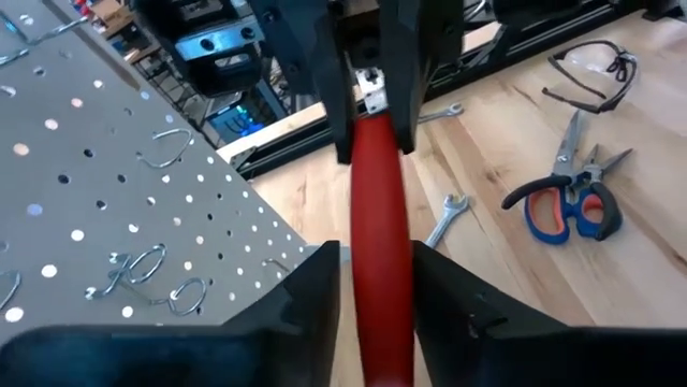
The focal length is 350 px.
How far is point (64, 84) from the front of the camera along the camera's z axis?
0.739 feet

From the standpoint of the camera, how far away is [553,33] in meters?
0.545

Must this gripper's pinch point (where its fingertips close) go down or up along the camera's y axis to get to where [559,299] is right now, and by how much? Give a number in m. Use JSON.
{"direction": "down", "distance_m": 0.071}

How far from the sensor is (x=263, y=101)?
204.1cm

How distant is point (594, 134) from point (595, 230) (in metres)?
0.148

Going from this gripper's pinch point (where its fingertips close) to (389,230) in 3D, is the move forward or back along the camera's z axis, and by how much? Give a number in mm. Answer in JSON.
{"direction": "back", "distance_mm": 22}

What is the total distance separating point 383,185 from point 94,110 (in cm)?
24.2

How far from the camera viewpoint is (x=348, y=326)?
37.0 cm

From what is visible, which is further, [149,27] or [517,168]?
[517,168]

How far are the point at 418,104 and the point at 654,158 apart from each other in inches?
15.03

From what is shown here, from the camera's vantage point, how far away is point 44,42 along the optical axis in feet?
0.717

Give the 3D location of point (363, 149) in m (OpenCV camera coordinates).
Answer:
(0.005, -0.013, 0.098)

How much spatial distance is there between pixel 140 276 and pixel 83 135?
101mm

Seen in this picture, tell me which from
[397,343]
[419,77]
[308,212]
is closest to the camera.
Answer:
[397,343]

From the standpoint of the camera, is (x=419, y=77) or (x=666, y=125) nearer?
(x=419, y=77)

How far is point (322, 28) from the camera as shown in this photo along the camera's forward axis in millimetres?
112

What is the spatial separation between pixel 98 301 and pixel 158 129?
0.137 metres

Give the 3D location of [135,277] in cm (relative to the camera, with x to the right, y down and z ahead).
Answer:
(-14.1, 5.5, 23.1)

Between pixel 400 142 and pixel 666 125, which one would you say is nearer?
pixel 400 142

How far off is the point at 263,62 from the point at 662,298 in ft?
1.116

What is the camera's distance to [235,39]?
0.151m

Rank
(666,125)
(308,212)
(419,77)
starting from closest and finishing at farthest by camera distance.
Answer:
1. (419,77)
2. (666,125)
3. (308,212)

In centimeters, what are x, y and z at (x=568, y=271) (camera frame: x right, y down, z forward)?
(20.3, 6.8, 31.4)

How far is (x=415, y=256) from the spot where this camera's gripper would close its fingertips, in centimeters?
1.8

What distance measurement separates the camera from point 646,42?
0.469 m

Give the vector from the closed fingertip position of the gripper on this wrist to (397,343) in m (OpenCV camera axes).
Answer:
(0.002, 0.015, -0.029)

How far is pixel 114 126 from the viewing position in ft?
0.812
